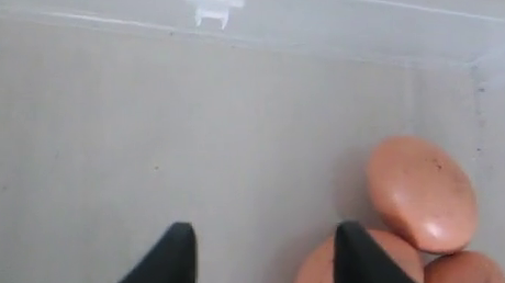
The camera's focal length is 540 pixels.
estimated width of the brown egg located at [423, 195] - 58mm
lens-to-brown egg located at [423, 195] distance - 239mm
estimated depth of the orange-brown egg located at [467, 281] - 237mm
